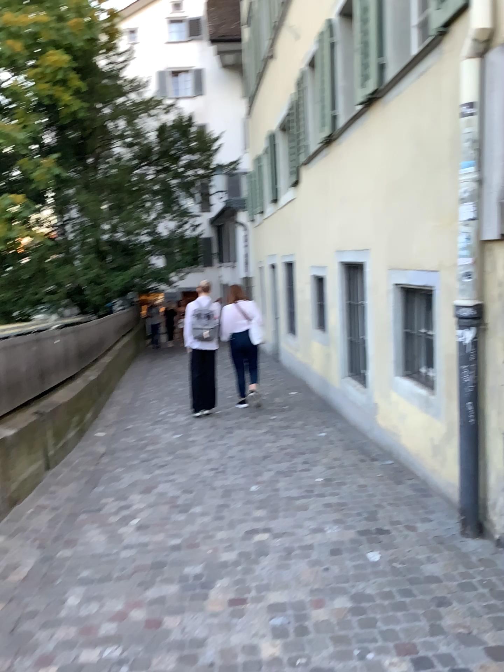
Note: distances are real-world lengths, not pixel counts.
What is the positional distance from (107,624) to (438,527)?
6.53 ft

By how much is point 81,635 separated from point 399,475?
2.66 metres

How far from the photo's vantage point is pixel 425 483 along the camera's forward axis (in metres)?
4.16

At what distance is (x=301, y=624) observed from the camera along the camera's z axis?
2516 millimetres

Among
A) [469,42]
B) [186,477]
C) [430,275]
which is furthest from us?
[186,477]

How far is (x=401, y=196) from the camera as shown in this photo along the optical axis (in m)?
4.34

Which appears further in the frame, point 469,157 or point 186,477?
point 186,477

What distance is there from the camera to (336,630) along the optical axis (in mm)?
2459

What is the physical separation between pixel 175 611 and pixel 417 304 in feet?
9.20

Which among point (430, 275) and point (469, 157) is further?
point (430, 275)

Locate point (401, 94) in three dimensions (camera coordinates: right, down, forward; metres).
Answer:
(1.14, -1.77, 4.23)

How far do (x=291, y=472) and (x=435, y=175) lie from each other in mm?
2574

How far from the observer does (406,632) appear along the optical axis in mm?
2412

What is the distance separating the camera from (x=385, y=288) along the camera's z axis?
4777mm

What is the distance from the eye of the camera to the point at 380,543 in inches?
128

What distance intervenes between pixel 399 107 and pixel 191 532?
3.47 metres

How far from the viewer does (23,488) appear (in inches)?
174

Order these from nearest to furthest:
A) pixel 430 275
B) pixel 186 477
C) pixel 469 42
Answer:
1. pixel 469 42
2. pixel 430 275
3. pixel 186 477

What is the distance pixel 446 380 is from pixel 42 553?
9.17 ft

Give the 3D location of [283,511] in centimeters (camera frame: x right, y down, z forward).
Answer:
(22, 126, 385)

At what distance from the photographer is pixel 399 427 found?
471cm

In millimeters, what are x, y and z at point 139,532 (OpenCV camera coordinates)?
(-735, 1344, 3674)
